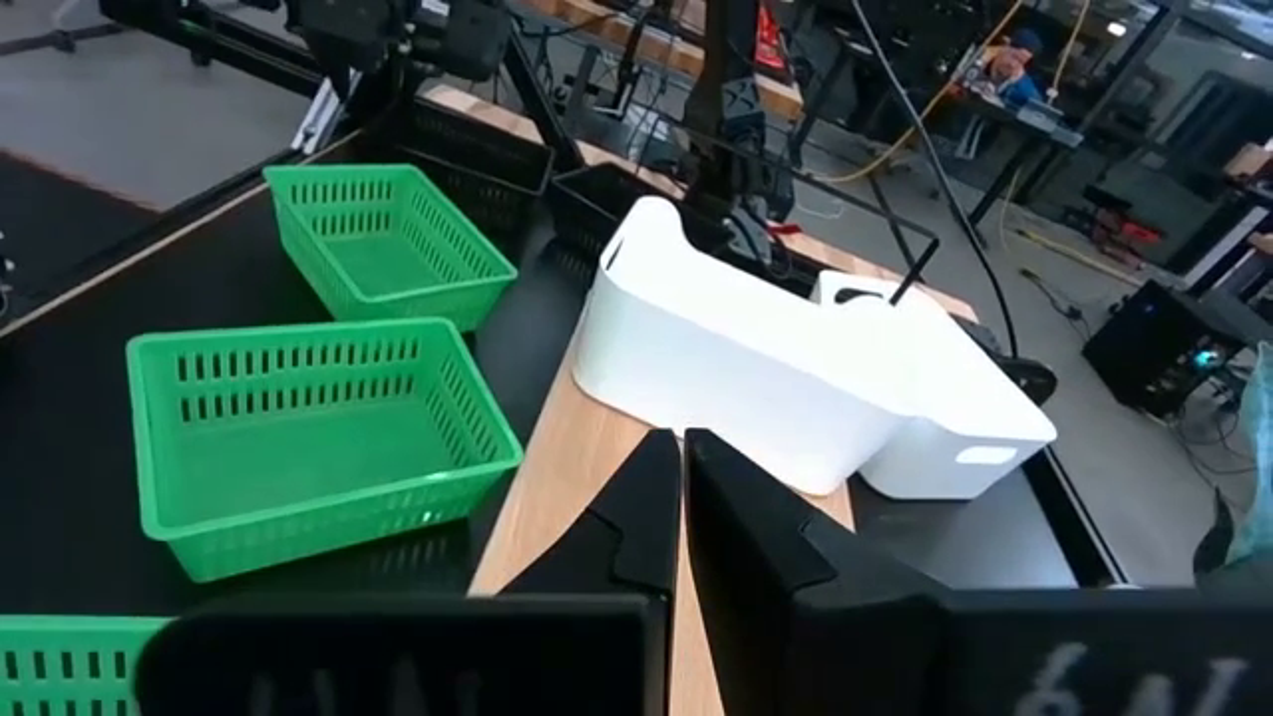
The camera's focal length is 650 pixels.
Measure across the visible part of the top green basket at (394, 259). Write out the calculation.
Actual size: about 15.1 cm
Edge pixels: (281, 233), (503, 255)
Size in the image = sqrt((503 - 281)^2 + (255 - 233)^2) = 223 px
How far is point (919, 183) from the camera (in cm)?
482.7
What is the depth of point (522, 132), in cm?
80.1
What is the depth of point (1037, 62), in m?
4.064
